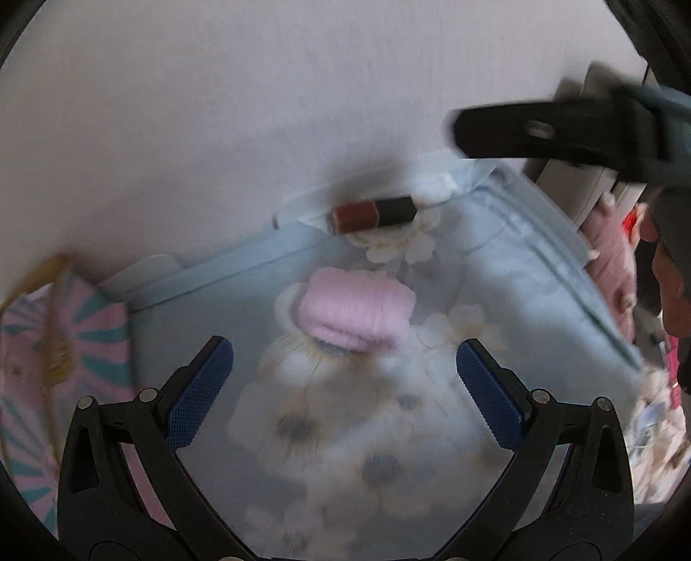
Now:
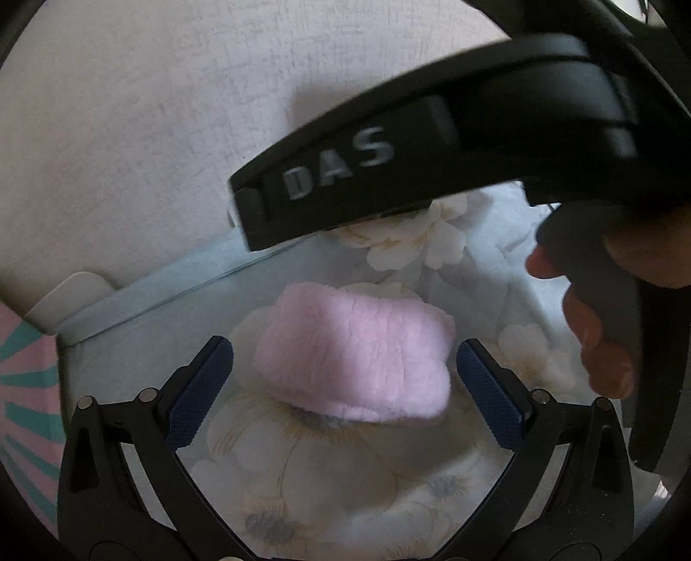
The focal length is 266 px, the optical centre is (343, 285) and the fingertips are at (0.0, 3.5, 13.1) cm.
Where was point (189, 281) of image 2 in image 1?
[243, 264]
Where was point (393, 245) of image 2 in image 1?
[384, 247]
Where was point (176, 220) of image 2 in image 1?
[236, 223]
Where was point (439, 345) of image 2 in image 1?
[407, 313]
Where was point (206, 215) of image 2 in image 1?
[258, 219]
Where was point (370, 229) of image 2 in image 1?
[370, 235]
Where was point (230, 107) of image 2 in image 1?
[284, 154]
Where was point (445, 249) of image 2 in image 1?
[420, 251]
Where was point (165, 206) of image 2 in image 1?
[230, 213]
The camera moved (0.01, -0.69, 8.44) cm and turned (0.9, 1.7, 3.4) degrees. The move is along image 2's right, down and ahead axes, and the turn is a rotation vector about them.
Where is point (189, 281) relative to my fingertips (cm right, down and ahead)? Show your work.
In image 1: (243, 264)
Lens distortion: too large to triangulate
Depth by eye ≈ 15.6 cm
Right of the camera ≈ -10.3 cm
Down from the camera ≈ -0.3 cm
Offset = (right, down, depth) - fingertips = (-10.3, -0.3, 15.6) - (0.0, 3.5, 13.1) = (-10.3, -3.8, 2.5) cm
Between the fingers? no
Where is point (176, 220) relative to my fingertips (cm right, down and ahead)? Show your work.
In image 1: (236, 223)
Lens distortion: too large to triangulate
Depth by eye ≈ 16.7 cm
Right of the camera ≈ -12.6 cm
Down from the camera ≈ -4.9 cm
Offset = (right, down, depth) - fingertips = (-12.6, -4.9, 16.7) - (0.0, 3.5, 13.1) = (-12.6, -8.4, 3.6) cm
Between the fingers? no
